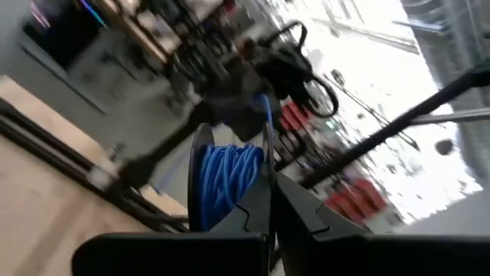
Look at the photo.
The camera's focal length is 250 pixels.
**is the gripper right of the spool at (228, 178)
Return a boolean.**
True

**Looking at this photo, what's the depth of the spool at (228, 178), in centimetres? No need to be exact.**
11 cm.

